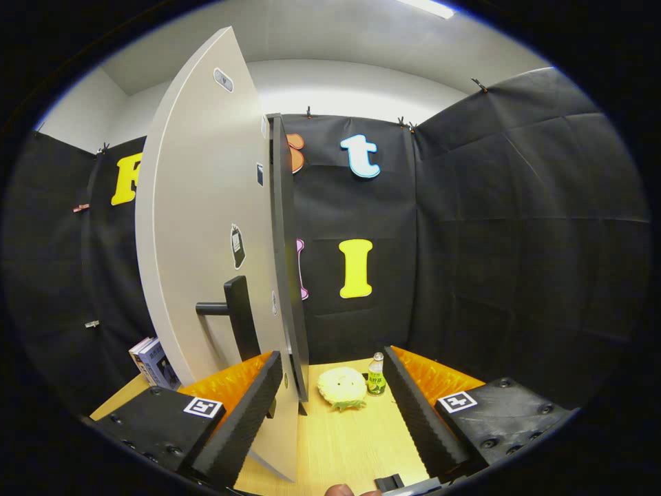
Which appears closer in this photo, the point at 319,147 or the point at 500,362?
the point at 500,362

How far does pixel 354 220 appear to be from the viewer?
1.026 m

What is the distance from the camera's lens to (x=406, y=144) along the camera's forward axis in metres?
1.077

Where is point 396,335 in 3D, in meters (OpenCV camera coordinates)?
(0.368, 0.550, 1.118)

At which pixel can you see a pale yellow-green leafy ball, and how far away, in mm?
(343, 386), 552 mm

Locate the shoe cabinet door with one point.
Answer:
[200,227]

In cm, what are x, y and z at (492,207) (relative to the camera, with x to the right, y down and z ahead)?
(60.2, -18.2, 67.2)

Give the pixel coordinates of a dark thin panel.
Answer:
[284, 262]

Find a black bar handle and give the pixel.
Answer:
[235,315]

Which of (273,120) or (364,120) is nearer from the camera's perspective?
(273,120)

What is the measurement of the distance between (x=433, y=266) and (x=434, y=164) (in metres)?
0.578

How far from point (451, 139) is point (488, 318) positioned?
2.918 ft

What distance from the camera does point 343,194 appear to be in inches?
39.67

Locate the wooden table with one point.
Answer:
(345, 441)

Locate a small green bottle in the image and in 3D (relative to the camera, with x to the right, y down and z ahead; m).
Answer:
(375, 374), at (0.137, 0.434, 0.571)

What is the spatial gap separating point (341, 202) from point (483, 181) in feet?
2.065

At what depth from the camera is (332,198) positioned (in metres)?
0.997

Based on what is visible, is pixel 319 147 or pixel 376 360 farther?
pixel 319 147

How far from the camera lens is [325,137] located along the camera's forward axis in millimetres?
978

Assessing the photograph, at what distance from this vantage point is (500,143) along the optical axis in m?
0.555

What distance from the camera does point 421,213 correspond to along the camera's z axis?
109.1 cm

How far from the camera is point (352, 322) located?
3.453 ft

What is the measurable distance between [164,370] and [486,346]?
1.232 m
